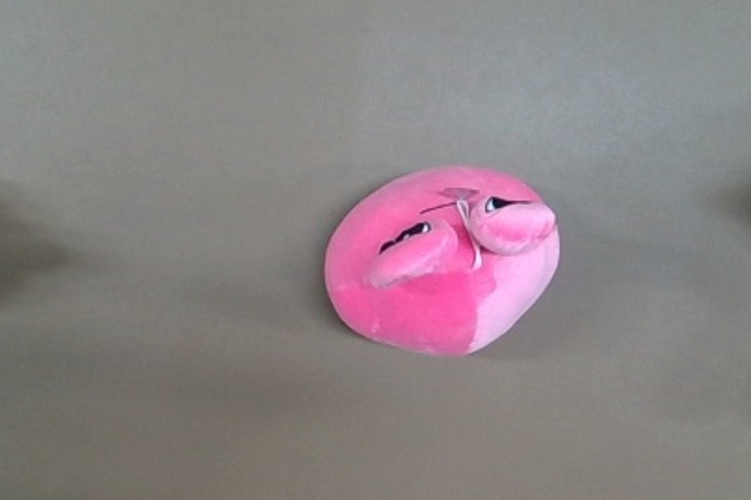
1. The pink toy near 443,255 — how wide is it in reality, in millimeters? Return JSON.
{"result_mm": 182}
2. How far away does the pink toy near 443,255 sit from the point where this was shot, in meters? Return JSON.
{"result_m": 0.472}
